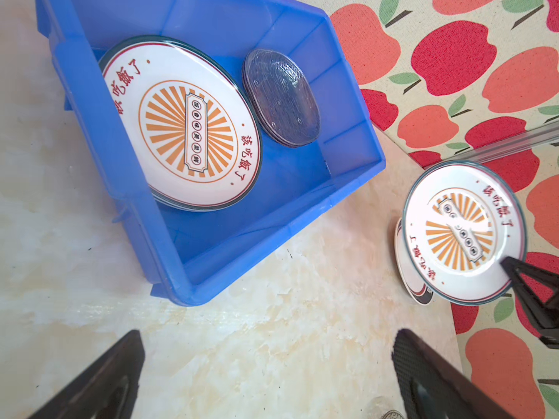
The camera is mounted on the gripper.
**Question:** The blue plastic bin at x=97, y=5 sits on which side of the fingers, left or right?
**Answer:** Left.

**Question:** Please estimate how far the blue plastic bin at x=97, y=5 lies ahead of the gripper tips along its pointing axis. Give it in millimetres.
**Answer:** Roughly 192 millimetres.

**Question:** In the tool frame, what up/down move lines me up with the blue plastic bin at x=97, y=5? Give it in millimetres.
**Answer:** 122 millimetres up.

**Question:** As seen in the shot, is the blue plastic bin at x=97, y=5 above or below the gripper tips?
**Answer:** Above.

